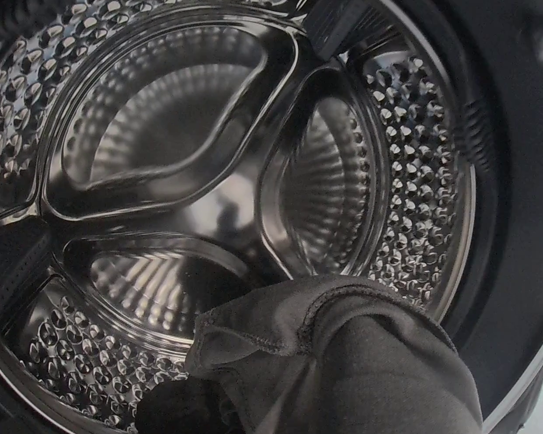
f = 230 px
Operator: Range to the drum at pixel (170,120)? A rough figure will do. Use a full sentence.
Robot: The camera sees the drum at pixel (170,120) at a depth of 26 cm.
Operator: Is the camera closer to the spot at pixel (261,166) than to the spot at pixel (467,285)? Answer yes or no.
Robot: No.
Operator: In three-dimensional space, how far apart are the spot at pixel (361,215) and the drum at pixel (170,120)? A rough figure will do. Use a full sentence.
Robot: The distance from the spot at pixel (361,215) to the drum at pixel (170,120) is 31 cm.
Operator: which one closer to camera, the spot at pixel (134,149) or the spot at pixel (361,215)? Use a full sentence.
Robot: Comparing the spot at pixel (134,149) and the spot at pixel (361,215), the smaller distance from the camera belongs to the spot at pixel (134,149).
